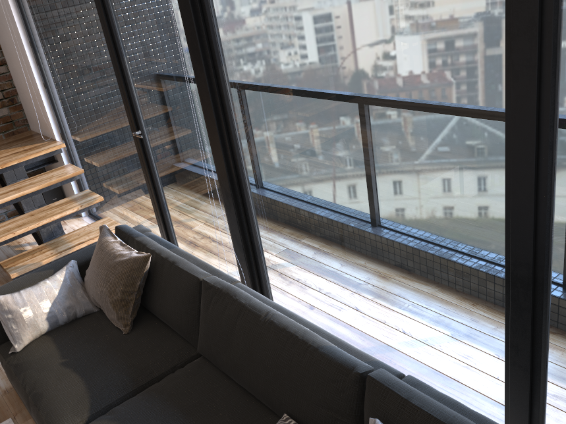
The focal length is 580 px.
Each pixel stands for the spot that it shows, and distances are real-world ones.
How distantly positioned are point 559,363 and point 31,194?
3.99m

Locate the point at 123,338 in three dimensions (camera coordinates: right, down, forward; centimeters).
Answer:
(-77, 61, 278)

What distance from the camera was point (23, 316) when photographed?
283 centimetres

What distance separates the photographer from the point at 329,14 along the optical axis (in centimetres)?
207

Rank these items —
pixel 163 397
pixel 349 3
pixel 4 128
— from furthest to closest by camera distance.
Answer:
pixel 4 128 > pixel 163 397 > pixel 349 3

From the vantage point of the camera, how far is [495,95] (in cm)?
169

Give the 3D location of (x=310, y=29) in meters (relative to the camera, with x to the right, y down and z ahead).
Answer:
(0.10, -0.68, 2.17)

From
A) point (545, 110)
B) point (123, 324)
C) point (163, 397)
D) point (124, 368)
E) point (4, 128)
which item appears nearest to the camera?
point (545, 110)

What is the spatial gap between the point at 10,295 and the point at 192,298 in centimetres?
99

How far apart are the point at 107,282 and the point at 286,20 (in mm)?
1513

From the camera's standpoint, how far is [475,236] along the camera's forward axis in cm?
195

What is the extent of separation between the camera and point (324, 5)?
2.07 metres

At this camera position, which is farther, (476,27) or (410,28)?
(410,28)

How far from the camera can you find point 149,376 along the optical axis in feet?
8.30

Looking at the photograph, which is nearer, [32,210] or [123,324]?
[123,324]

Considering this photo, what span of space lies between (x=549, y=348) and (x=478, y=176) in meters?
0.60

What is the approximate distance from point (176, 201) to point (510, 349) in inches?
91.8

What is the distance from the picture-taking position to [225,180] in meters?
3.01

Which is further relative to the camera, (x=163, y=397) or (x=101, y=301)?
(x=101, y=301)

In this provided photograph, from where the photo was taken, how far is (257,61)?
2.49 meters

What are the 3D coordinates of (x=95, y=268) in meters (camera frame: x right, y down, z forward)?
(-0.95, 0.29, 2.93)

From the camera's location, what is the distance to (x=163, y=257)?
2.80 meters

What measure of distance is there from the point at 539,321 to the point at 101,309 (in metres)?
2.14
